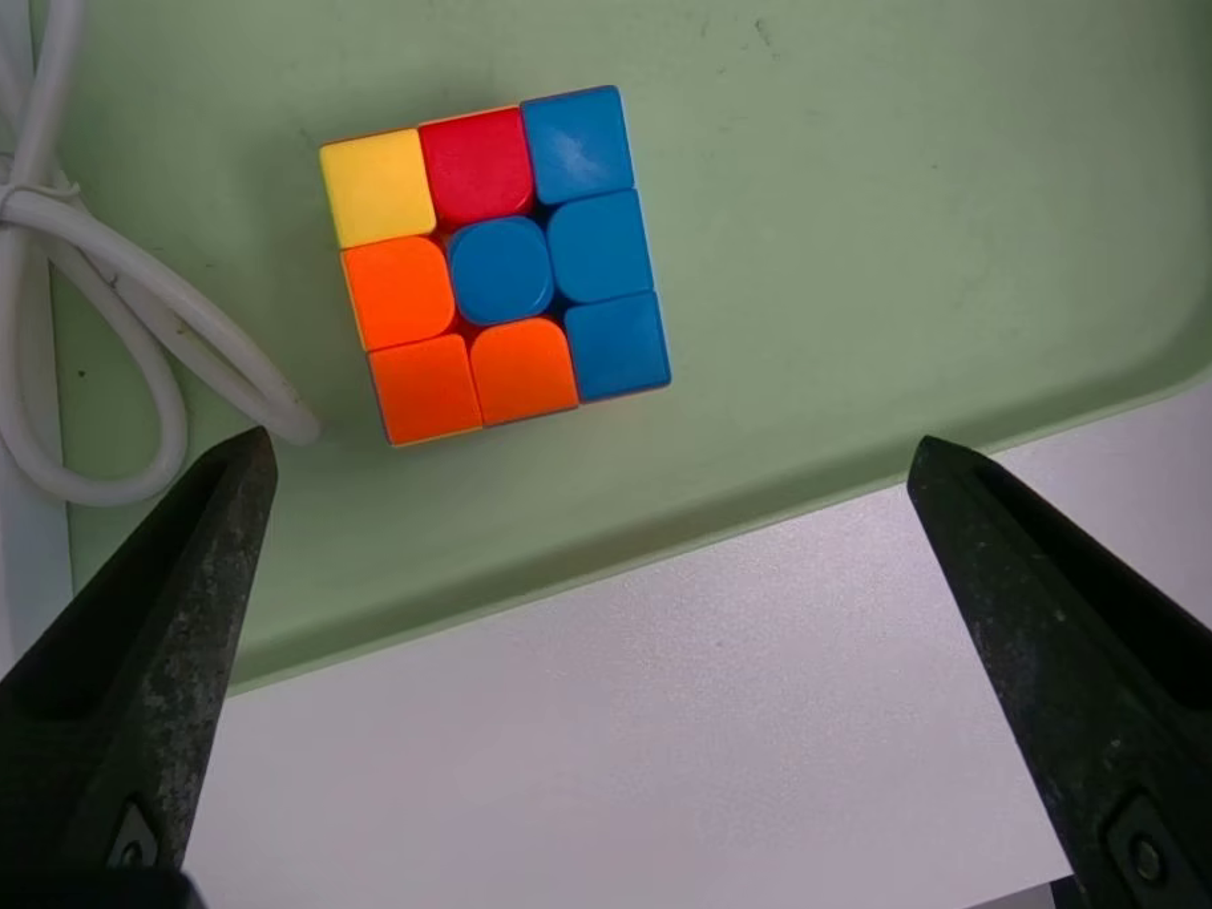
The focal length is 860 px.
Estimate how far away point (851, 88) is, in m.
0.21
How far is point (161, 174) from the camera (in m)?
0.20
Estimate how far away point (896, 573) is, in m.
0.23
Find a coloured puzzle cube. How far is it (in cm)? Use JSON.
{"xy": [487, 210], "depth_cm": 15.4}
